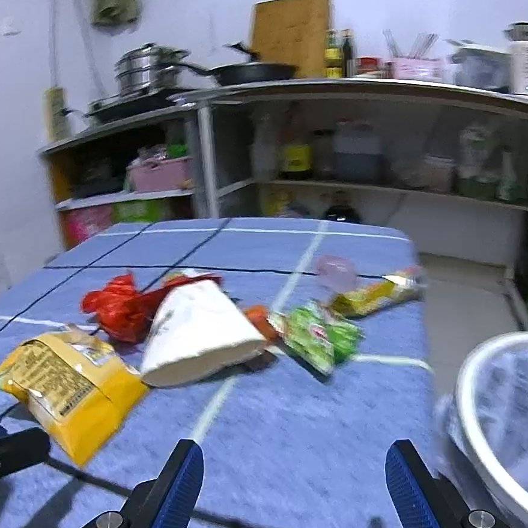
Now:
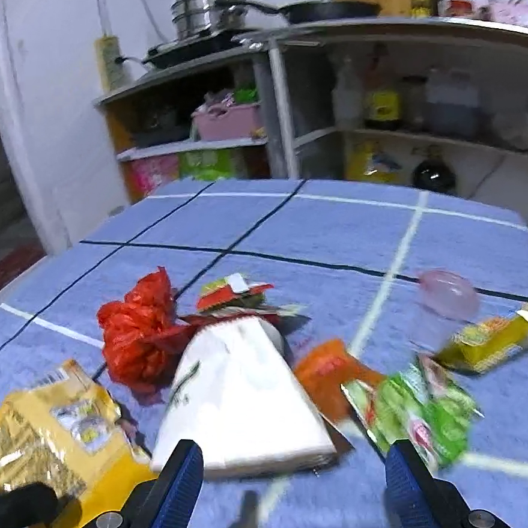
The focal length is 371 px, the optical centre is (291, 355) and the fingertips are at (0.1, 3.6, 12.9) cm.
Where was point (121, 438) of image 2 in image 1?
[118, 359]
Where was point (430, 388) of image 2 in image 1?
[325, 317]
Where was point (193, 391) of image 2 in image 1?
[169, 324]
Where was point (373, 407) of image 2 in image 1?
[288, 325]
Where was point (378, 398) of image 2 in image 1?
[290, 319]
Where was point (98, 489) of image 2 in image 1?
[103, 390]
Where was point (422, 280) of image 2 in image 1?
[320, 270]
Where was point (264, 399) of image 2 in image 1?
[220, 319]
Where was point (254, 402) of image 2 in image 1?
[213, 320]
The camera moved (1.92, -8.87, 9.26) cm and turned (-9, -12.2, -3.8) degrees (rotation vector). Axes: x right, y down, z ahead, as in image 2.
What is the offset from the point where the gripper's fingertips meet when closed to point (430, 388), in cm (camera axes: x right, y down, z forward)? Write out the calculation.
Same point in image 1: (325, 317)
Lens distortion: small
Without the rotation = (325, 317) rotated by (9, 12.2, 3.8) degrees = (415, 259)
Parallax in y = 259 - 388 = -129 px
Pixels from centre = 259 - 355 = -96 px
Depth = (focal length × move down - pixels from centre × move ahead) / parallax = (371 × (-8.87) - (-96) × 9.26) / (-129) = (-3290.77 - (-888.96)) / (-129) = -2401.81 / (-129) = 18.6 cm
Right of the camera ≈ 7.4 cm
Down from the camera ≈ 1.7 cm
From the fingertips = (right, down, depth) - fingertips = (7.4, 1.7, 18.6) - (0.1, 3.6, 12.9) = (7.3, -1.9, 5.7) cm
Between the fingers? no
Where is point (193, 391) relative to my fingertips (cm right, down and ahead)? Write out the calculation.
Same point in image 1: (169, 324)
Lens distortion: small
Without the rotation = (169, 324) rotated by (9, 12.2, 3.8) degrees = (254, 261)
Parallax in y = 261 - 391 = -130 px
Pixels from centre = 261 - 355 = -94 px
Depth = (focal length × move down - pixels from centre × move ahead) / parallax = (371 × (-8.87) - (-94) × 9.26) / (-130) = (-3290.77 - (-870.44)) / (-130) = -2420.33 / (-130) = 18.6 cm
Right of the camera ≈ -5.1 cm
Down from the camera ≈ 1.9 cm
From the fingertips = (right, down, depth) - fingertips = (-5.1, 1.9, 18.6) - (0.1, 3.6, 12.9) = (-5.2, -1.7, 5.7) cm
Between the fingers? no
